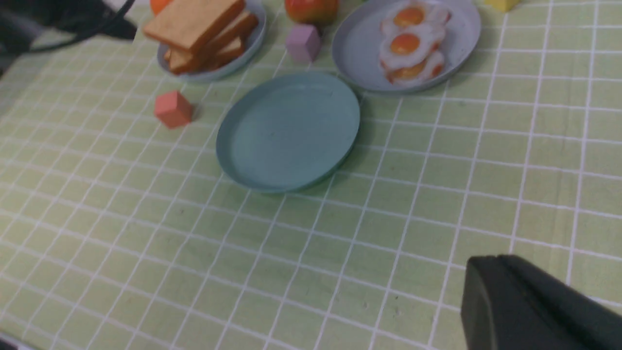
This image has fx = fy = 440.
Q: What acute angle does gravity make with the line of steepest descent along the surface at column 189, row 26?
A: approx. 89°
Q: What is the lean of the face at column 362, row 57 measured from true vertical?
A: approx. 89°
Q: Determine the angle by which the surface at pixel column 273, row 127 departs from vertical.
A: approx. 90°
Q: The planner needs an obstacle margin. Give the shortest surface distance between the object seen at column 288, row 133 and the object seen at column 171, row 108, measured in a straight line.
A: approx. 6.8 centimeters
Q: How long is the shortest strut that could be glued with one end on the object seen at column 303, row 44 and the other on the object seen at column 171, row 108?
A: approx. 15.8 centimeters
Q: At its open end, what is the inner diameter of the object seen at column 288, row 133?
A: approx. 17.6 centimeters
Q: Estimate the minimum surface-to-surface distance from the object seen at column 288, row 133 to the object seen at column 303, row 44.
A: approx. 3.6 centimeters
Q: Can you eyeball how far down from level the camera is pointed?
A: approx. 52°
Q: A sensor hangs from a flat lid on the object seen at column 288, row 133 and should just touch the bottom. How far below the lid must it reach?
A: approx. 1.3 centimeters
